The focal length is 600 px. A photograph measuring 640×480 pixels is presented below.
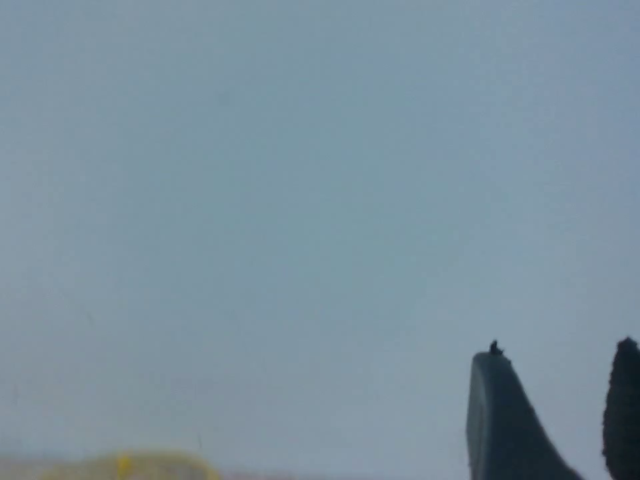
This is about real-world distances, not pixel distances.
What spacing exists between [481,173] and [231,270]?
0.263 m

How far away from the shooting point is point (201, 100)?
57.1 cm

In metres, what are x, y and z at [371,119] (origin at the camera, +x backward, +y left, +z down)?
(-0.569, -0.048, -0.114)

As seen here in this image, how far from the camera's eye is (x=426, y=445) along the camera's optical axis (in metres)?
0.648

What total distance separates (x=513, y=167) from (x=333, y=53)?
0.656ft

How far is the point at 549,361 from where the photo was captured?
62.2cm

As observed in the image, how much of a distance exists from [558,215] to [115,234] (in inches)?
17.10

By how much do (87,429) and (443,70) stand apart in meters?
0.522

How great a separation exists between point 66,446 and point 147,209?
0.933 feet

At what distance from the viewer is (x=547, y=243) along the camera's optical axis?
59.2 cm

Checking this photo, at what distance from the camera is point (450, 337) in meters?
0.619

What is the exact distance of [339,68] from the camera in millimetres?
560

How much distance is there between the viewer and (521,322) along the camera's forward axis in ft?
2.009

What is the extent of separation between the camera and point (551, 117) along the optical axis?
1.851 ft

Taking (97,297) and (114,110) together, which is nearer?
(114,110)

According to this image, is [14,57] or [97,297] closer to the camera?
[14,57]

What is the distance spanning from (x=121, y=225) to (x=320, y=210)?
0.198 metres

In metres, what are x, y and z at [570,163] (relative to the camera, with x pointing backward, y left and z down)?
(-0.574, -0.236, -0.072)

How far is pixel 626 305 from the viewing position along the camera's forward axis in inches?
23.81

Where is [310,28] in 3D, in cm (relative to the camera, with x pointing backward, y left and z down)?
(-55.3, 0.9, -19.2)
